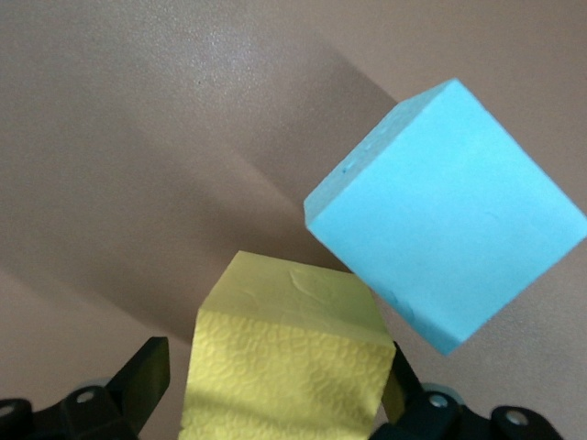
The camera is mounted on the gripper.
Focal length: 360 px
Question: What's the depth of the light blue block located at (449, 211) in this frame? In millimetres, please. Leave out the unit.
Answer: 98

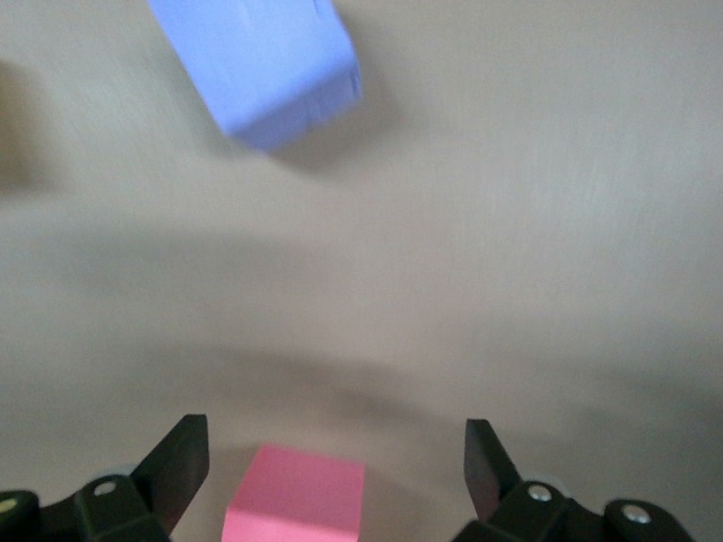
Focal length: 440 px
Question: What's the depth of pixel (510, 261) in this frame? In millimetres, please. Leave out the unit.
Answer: 228

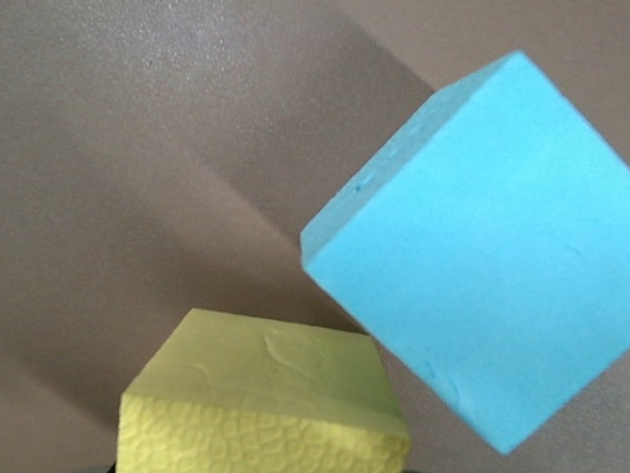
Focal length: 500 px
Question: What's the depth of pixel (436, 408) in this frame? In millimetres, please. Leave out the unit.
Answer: 168

